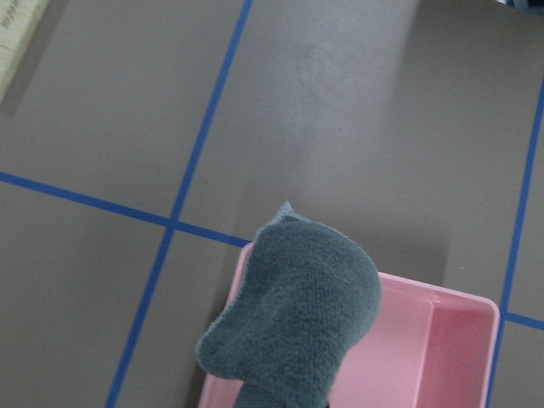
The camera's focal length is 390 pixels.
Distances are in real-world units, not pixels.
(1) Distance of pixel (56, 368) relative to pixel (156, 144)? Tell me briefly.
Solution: They're about 264 millimeters apart.
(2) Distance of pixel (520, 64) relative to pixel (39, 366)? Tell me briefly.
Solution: They're about 685 millimeters apart.
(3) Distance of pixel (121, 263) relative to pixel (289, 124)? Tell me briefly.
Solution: They're about 252 millimeters apart.
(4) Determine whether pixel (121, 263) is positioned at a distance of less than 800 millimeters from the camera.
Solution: Yes
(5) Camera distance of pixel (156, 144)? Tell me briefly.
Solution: Around 458 millimeters.
